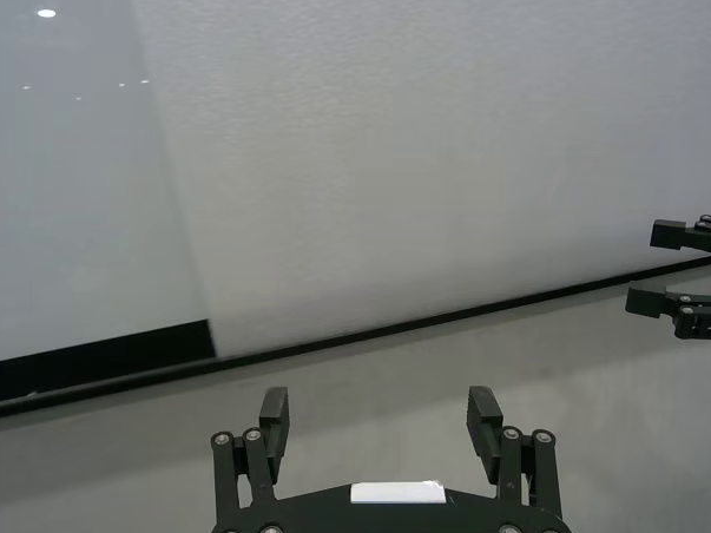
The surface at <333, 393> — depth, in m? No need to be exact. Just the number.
0.53
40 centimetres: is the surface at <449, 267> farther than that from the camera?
Yep.
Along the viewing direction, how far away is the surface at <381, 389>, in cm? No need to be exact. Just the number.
55
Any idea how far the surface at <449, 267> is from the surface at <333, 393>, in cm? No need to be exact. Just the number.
20
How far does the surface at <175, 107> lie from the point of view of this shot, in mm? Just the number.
415
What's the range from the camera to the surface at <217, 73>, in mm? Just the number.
421
